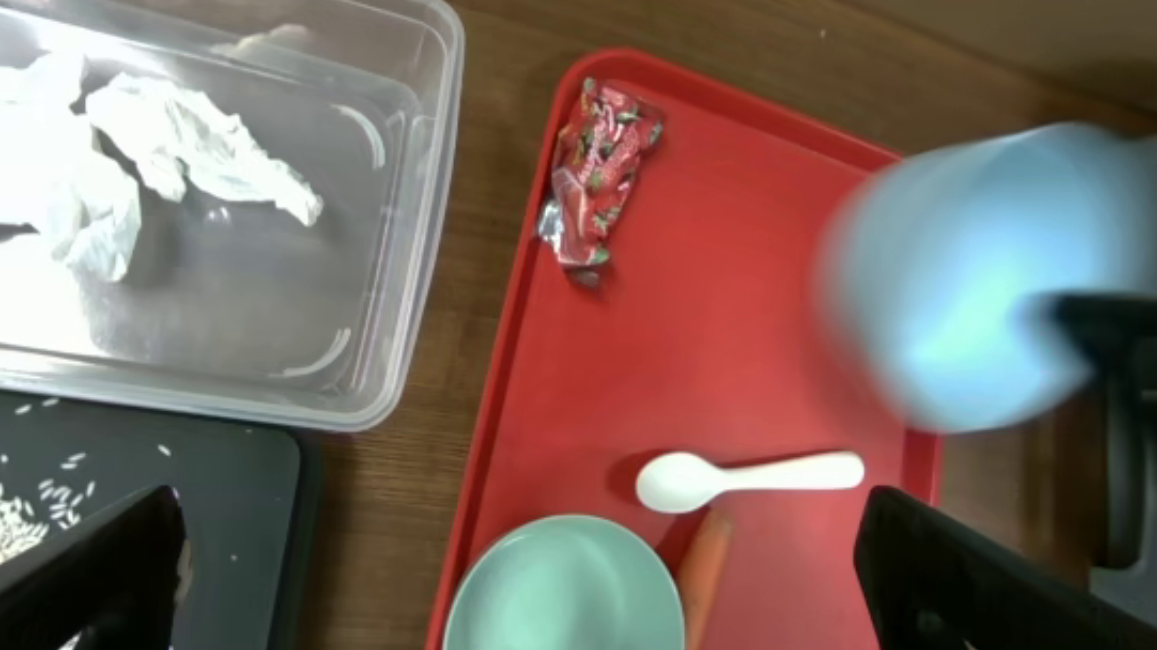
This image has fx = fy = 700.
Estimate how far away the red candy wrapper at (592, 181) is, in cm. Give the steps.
Actual size: about 4.8 cm
Edge pixels: (554, 166), (628, 196)
Apparent size = sqrt((628 - 554)^2 + (196 - 166)^2) = 80 px
Depth = focal length * actual size / apparent size = 700 * 4.8 / 80 = 42.0 cm
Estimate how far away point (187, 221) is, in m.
0.343
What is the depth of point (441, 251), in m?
0.383
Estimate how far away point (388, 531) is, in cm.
35.2
